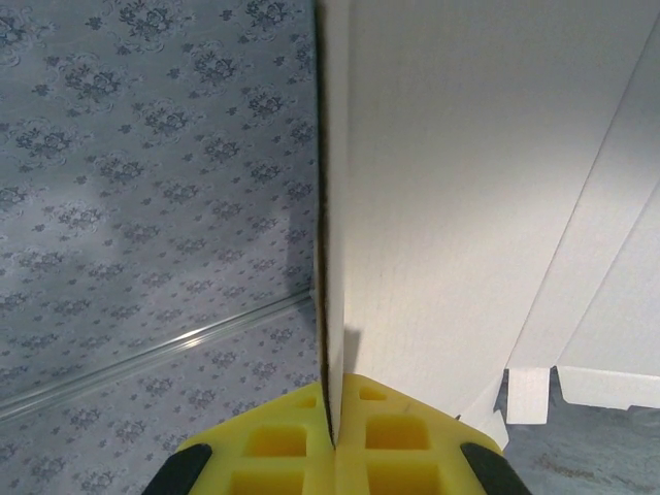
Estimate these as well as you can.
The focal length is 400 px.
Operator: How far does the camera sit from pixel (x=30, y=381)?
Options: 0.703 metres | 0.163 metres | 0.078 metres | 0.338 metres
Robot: 0.703 metres
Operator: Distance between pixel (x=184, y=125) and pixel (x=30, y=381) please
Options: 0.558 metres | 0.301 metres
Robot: 0.558 metres
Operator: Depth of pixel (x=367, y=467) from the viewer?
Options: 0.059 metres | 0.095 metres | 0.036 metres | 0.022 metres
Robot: 0.059 metres
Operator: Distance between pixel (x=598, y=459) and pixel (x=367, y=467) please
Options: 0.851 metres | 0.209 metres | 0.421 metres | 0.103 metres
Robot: 0.421 metres
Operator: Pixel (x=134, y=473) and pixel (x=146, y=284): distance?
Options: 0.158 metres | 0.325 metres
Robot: 0.325 metres
